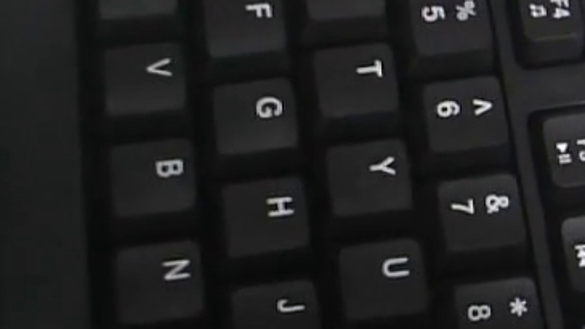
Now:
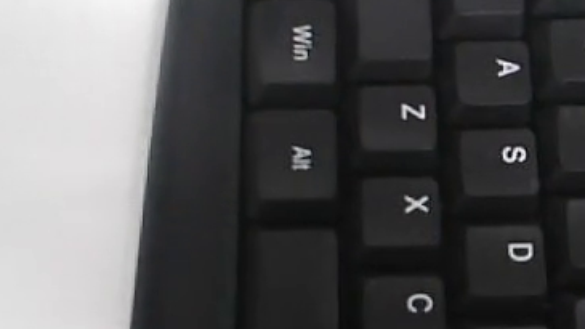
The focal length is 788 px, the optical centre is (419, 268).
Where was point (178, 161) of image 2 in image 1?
out of view
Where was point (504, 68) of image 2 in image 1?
out of view
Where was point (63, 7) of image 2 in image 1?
out of view
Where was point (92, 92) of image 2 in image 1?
out of view
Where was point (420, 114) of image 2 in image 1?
out of view
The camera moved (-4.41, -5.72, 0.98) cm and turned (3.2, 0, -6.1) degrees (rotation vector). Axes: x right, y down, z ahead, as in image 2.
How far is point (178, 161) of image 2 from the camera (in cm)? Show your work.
Same point in image 1: out of view, so can't triangulate
Depth ≈ 15.1 cm
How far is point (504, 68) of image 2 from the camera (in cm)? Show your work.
Same point in image 1: out of view, so can't triangulate
Depth ≈ 15.4 cm
